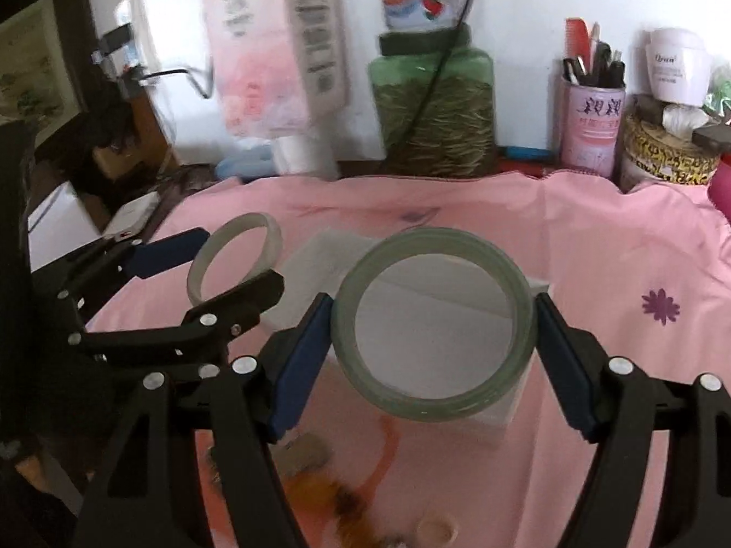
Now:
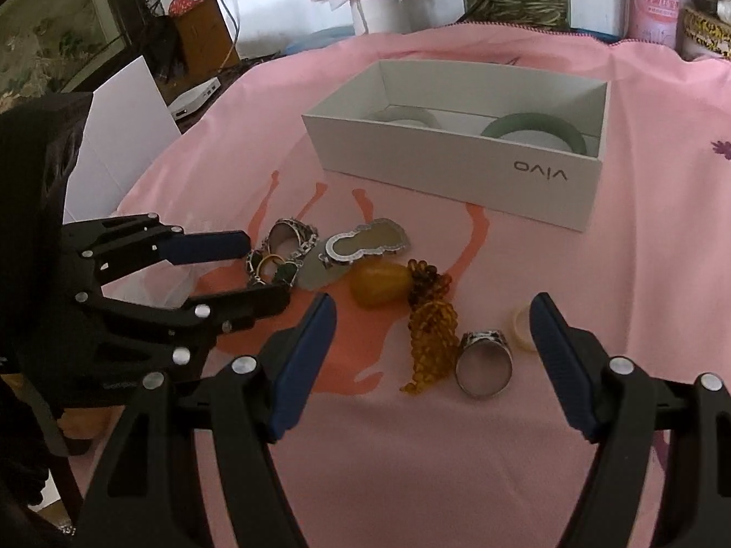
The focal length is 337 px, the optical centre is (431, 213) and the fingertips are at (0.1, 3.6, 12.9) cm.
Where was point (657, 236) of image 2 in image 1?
[558, 440]
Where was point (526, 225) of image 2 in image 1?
[435, 438]
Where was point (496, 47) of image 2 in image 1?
[416, 202]
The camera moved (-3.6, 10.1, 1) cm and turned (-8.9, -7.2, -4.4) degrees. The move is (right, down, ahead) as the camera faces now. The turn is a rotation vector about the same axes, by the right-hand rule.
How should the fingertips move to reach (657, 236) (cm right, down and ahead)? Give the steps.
In image 1: (558, 440)
Lens distortion: too large to triangulate
Depth ≈ 15.0 cm
Right of the camera ≈ 12.1 cm
Down from the camera ≈ 1.2 cm
Offset = (right, down, depth) − fingertips = (12.1, 1.2, 15.0) − (0.1, 3.6, 12.9) = (12.0, -2.4, 2.1) cm
Would the fingertips close on that exact spot? no
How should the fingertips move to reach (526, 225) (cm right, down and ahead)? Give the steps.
In image 1: (435, 438)
Lens distortion: too large to triangulate
Depth ≈ 17.3 cm
Right of the camera = (x − centre x) × depth / focal length = (526 − 431) × 17.3 / 337 = 4.9 cm
Down from the camera = (y − centre y) × depth / focal length = (225 − 213) × 17.3 / 337 = 0.6 cm
Offset = (right, down, depth) − fingertips = (4.9, 0.6, 17.3) − (0.1, 3.6, 12.9) = (4.8, -3.0, 4.4) cm
Would the fingertips close on that exact spot? no
